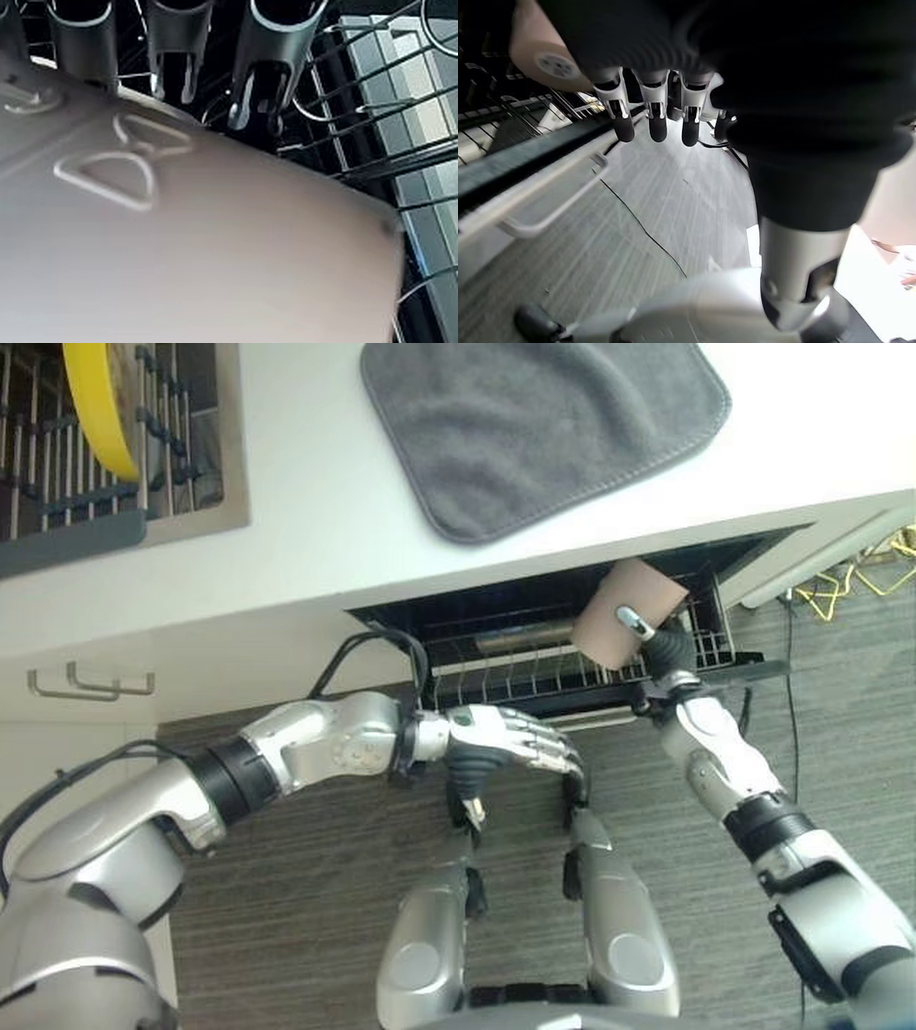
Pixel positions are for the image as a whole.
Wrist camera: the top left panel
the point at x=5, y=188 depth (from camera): 3 inches
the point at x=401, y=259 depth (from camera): 4 inches
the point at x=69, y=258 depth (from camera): 3 inches
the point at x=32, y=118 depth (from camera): 3 inches
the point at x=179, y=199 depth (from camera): 3 inches
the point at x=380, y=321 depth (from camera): 3 inches
